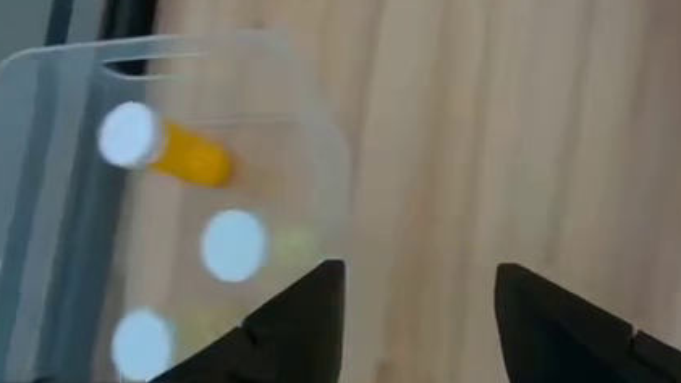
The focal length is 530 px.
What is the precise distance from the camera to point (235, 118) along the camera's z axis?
0.266m

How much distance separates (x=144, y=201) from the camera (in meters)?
0.277

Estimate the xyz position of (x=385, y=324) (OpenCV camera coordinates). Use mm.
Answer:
(20, 59, 231)

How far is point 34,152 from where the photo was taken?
0.245 metres

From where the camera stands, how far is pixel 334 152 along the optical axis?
0.247m

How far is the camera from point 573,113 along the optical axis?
0.703 feet

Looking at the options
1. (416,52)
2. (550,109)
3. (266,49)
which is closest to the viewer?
(550,109)

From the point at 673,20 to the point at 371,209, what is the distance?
15.0 cm

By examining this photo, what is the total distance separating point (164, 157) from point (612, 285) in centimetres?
18.9

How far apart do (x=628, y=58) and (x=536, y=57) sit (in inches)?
1.47

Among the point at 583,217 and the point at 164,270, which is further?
the point at 164,270

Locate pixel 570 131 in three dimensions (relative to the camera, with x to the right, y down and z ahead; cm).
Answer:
(9.7, -2.5, 21.4)

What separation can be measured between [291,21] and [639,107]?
0.538 feet

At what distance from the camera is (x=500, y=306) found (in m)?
0.102

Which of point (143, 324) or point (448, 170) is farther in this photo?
point (448, 170)

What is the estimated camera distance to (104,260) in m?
0.274

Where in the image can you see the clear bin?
(7, 147)

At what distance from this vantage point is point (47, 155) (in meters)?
0.252
